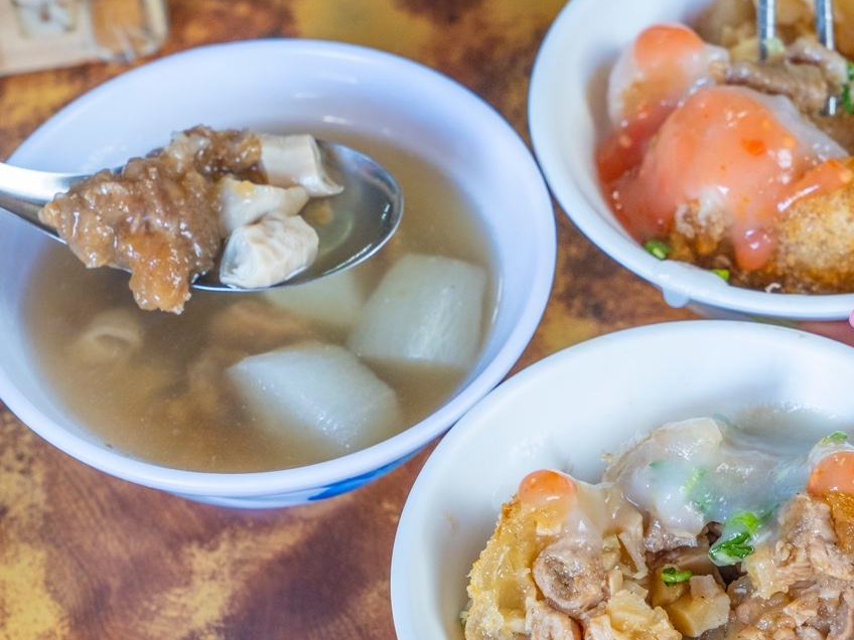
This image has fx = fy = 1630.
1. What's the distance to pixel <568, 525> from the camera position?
around 33.6 cm
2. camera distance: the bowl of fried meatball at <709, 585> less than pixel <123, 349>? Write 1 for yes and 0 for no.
1
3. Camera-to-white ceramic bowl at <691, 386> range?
around 37.0 cm
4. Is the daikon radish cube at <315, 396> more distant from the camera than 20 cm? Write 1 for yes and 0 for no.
1
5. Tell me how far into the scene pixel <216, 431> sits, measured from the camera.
around 39.1 cm
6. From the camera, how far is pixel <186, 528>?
around 40.0 cm
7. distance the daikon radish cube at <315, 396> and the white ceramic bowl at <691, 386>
around 9.1 cm
